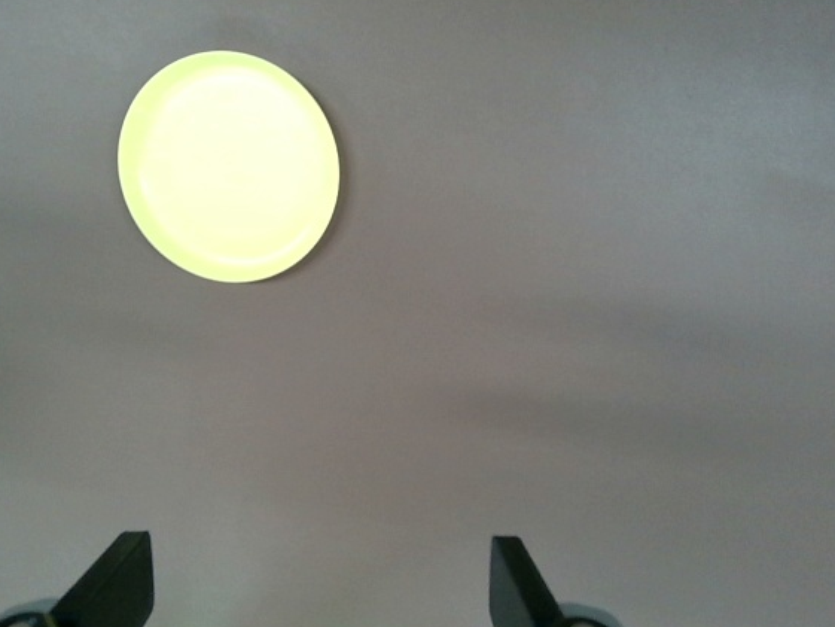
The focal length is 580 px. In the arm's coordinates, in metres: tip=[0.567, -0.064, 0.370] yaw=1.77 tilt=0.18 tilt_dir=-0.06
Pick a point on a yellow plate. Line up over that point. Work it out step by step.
Yellow plate: at (228, 152)
Where the gripper would land: (368, 287)
Gap right in the picture ~ -0.118 m
Gap up in the picture ~ 0.117 m
Picture right, in the arm's axes = (cos(yaw), sin(yaw)) = (cos(1.77), sin(1.77)) = (-0.198, 0.980)
Picture up, in the arm's axes = (-sin(yaw), cos(yaw)) = (-0.980, -0.198)
Move = gap right * picture right + gap up * picture up = -0.118 * (-0.198, 0.980) + 0.117 * (-0.980, -0.198) = (-0.091, -0.139) m
New position = tip + move = (0.567, -0.064) + (-0.091, -0.139) = (0.476, -0.203) m
Length of the move = sqrt((-0.091)**2 + (-0.139)**2) = 0.166 m
Already lined up (within 0.02 m)? 0.166 >= 0.02, so no
